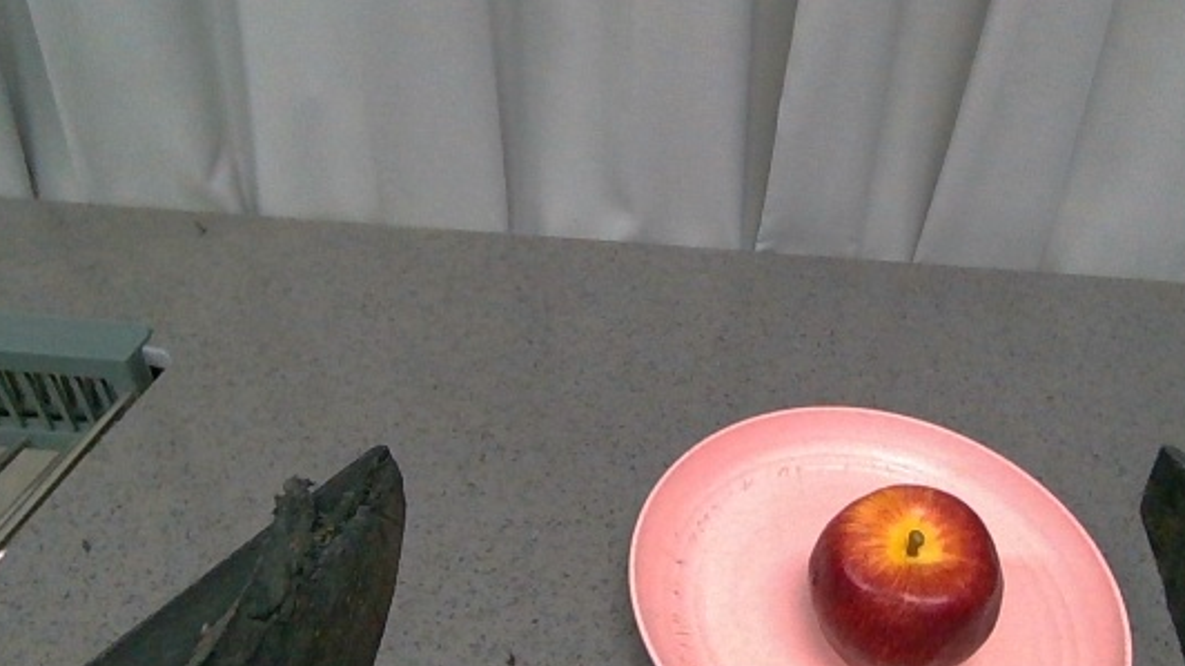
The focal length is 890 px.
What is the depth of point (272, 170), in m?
0.718
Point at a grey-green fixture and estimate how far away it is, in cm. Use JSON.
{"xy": [50, 390], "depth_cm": 58.2}
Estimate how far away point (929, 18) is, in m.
0.616
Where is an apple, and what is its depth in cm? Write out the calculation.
Position in the image: (907, 582)
Edge pixels: (821, 615), (994, 545)
Span in pixels = sqrt((994 - 821)**2 + (615 - 545)**2) = 187 px
Actual span ~ 7.7 cm
Depth = focal length * actual span / span in pixels = 890 * 7.7 / 187 = 36.6 cm
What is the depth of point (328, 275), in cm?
66.5
